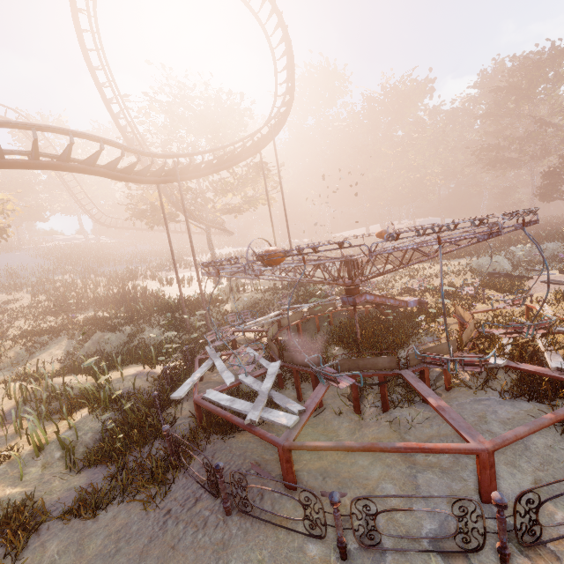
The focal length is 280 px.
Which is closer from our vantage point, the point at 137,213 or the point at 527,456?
the point at 527,456

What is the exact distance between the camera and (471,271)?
59.4ft

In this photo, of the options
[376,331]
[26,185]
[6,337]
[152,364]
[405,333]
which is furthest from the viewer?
[26,185]

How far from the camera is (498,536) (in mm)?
3494

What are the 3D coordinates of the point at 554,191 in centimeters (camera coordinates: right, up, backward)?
(3787, 1254, -3916)

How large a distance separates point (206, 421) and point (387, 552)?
4.77 m

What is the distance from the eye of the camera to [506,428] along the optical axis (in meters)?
5.56

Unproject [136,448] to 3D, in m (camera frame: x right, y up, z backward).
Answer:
(-3.52, -4.00, -6.80)

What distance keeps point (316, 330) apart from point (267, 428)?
22.7ft

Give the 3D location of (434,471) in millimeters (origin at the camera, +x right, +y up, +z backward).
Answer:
(2695, -3367, -5000)

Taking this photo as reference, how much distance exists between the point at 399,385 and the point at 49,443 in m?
10.1

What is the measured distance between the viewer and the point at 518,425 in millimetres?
5539

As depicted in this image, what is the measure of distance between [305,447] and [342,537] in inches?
50.7

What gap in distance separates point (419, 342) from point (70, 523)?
10.1m

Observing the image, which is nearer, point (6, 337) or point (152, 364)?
point (152, 364)

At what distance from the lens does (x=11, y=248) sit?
46.3 m

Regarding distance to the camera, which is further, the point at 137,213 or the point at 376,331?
the point at 137,213

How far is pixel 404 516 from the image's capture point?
14.2ft

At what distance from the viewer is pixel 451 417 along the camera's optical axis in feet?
16.4

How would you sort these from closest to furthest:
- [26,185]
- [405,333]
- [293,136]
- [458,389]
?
[458,389] < [405,333] < [26,185] < [293,136]

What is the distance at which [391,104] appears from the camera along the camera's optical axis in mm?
62688

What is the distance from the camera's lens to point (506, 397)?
6340 mm

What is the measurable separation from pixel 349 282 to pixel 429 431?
4769 millimetres
